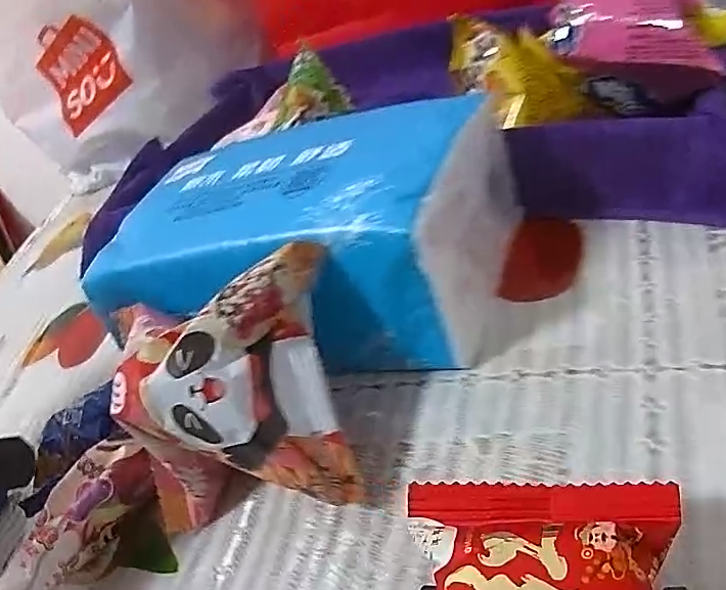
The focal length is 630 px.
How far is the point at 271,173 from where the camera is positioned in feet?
0.72

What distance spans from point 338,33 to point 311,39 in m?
0.02

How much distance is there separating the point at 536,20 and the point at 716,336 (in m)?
0.29

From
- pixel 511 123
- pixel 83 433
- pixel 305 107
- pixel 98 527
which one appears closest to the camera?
pixel 98 527

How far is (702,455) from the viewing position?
0.452 ft

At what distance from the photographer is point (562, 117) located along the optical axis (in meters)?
0.26

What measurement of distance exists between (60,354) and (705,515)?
32.6 centimetres

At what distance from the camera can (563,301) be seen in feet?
0.66

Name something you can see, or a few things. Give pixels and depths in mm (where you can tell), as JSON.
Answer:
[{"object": "purple cloth tray", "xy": [645, 169], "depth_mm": 211}, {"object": "panda-printed packet", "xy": [236, 383], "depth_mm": 164}, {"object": "blue tissue pack", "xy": [298, 220], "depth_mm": 187}, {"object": "pale pink packet", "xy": [62, 537], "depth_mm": 171}, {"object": "white shopping bag", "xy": [62, 46]}]

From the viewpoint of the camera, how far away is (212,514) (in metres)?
0.19

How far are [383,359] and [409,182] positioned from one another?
0.06 metres

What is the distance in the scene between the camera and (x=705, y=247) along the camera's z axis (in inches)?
7.73

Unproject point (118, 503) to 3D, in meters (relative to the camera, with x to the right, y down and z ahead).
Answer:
(-0.083, 0.061, 0.188)

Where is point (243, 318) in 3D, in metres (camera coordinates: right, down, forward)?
(-0.032, 0.005, 0.170)

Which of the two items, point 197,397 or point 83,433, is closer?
point 197,397

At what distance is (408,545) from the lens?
15.2 centimetres

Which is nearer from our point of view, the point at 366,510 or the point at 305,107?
the point at 366,510

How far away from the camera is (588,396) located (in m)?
0.17
